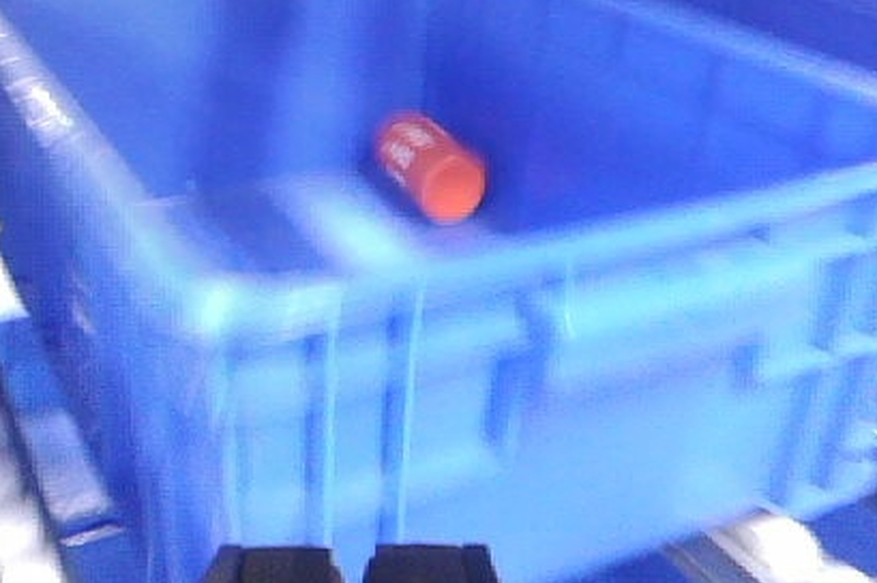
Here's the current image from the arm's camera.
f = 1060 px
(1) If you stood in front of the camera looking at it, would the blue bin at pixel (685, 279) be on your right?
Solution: no
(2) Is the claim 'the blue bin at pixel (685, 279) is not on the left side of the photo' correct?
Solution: yes
